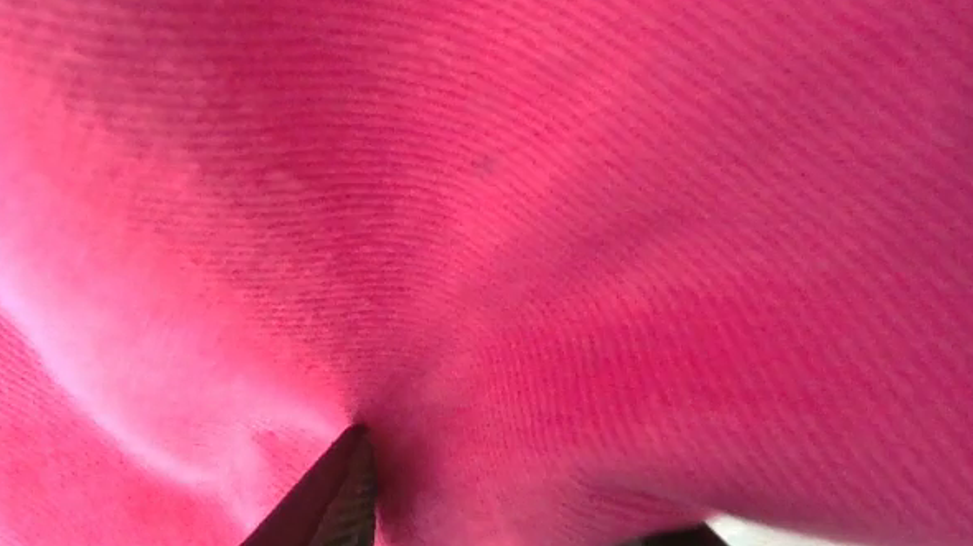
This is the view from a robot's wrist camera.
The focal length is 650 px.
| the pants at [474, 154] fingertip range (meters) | 0.047 |
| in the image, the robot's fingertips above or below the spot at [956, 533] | above |
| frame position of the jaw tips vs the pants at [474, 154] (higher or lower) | lower |
